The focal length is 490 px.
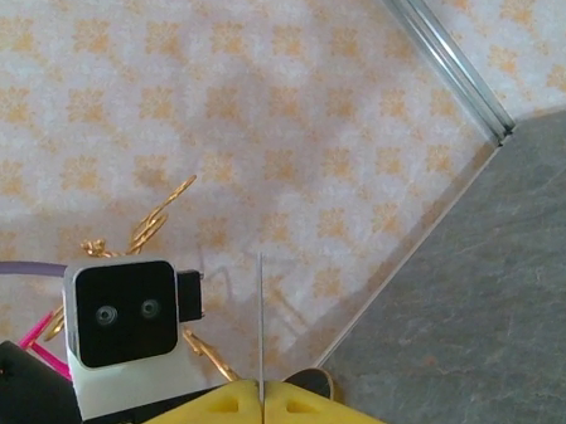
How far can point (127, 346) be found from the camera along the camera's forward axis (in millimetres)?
200

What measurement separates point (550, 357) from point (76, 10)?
0.68 meters

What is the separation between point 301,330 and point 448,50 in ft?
1.67

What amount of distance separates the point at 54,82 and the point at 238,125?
10.02 inches

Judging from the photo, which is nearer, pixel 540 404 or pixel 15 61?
pixel 540 404

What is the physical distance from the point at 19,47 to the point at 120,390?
58.6cm

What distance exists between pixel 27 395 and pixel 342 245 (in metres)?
0.59

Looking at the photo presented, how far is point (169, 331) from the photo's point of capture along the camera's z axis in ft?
0.69

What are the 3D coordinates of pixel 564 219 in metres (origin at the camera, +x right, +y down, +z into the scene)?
(0.305, 0.008, 0.541)

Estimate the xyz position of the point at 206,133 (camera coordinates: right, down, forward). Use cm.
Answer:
(-11.1, -11.2, 70.9)

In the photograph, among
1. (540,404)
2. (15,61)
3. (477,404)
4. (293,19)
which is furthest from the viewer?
(293,19)

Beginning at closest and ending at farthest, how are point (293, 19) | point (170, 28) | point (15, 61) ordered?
point (15, 61)
point (170, 28)
point (293, 19)

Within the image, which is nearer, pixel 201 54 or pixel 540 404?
pixel 540 404

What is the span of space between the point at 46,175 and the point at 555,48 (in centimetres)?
70.9

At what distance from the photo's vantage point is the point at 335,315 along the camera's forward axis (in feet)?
2.54

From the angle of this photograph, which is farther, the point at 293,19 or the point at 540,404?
the point at 293,19

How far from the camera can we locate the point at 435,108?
2.734ft

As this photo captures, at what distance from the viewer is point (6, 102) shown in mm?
622

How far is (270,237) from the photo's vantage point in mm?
743

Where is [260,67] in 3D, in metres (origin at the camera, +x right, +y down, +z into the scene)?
(-0.034, -0.215, 0.735)

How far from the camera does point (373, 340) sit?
2.038 feet

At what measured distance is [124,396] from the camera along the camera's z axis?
0.20 m

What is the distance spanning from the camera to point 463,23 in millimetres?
769
